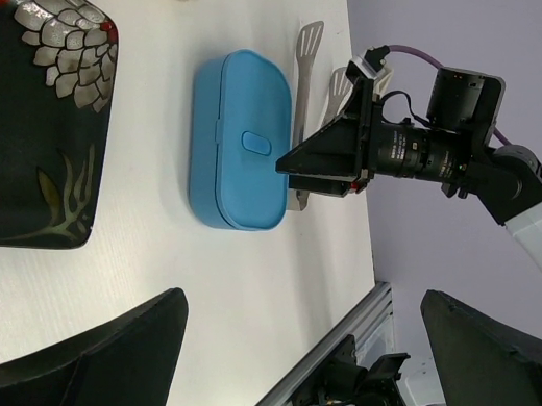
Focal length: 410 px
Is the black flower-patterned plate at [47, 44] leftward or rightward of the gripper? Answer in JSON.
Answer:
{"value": "left"}
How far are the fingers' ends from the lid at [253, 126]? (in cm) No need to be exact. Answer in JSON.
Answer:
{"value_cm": 33}
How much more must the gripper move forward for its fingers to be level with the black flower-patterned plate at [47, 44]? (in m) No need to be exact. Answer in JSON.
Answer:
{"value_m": 0.22}
